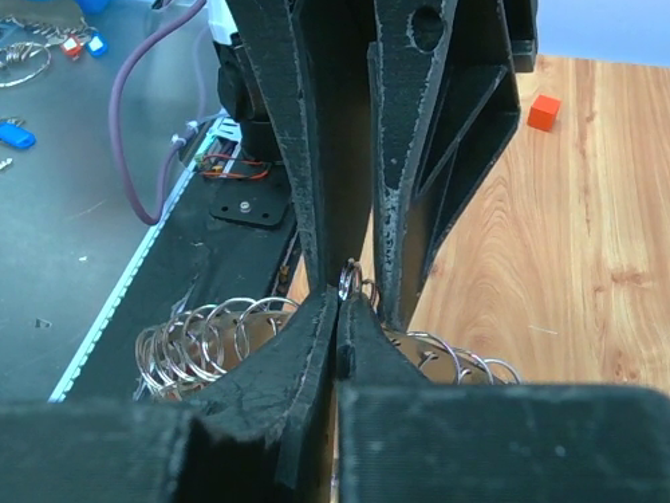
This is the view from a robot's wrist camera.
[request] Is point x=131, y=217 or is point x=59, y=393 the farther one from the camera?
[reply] point x=131, y=217
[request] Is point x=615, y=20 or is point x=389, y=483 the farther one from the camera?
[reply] point x=615, y=20
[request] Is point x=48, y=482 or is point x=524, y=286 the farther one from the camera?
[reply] point x=524, y=286
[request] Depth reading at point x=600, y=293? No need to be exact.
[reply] 475mm
